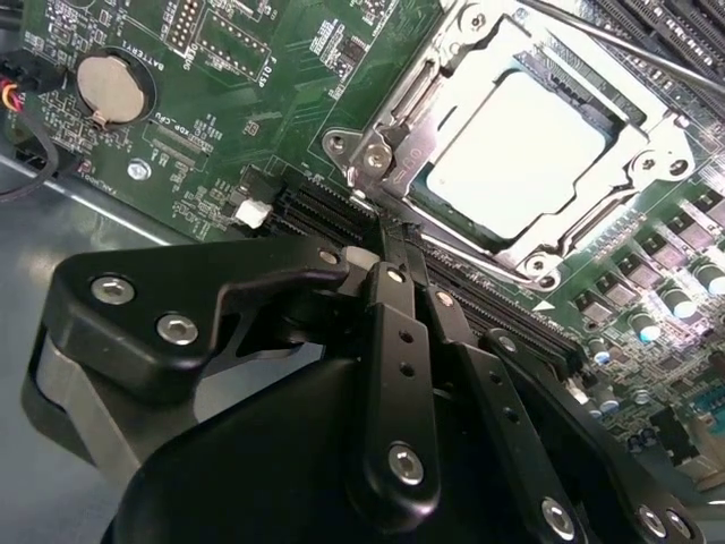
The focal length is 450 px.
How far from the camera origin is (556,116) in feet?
0.419

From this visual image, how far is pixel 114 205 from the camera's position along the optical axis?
0.160 meters

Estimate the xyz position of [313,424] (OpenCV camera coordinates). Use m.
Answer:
(-0.007, 0.024, 0.071)

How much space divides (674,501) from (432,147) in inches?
4.07

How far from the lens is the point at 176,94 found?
13.9 centimetres

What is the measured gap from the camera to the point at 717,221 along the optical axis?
14.5cm

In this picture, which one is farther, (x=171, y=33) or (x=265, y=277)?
(x=171, y=33)

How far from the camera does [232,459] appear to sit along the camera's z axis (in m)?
0.060

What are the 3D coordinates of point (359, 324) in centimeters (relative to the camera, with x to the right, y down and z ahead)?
(0.0, 1.2, 10.1)

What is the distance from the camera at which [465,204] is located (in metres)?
0.145

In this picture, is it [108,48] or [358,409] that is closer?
[358,409]

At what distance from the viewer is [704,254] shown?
0.159 metres

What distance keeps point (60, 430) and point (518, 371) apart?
0.095 meters

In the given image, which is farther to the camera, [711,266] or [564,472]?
[711,266]

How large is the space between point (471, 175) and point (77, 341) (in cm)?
11.3

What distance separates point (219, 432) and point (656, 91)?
146 mm

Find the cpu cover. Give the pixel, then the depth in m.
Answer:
(425, 85), 0.128 m

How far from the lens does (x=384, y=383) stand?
0.076 metres
